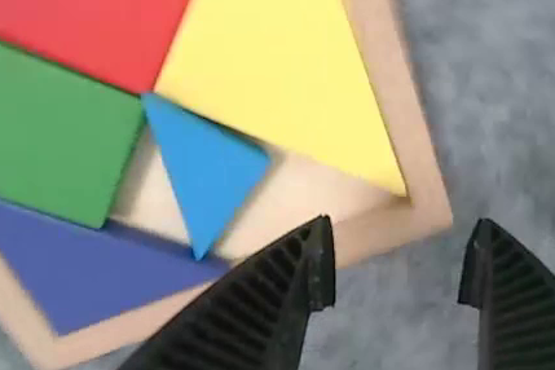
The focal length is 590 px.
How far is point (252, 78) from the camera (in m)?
0.154
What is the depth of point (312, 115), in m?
0.161
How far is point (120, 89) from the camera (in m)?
0.149
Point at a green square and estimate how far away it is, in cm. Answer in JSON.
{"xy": [48, 135], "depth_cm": 14.7}
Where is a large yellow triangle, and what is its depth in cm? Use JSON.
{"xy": [263, 60], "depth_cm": 15.3}
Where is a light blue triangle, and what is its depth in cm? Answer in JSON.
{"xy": [215, 167], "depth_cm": 15.9}
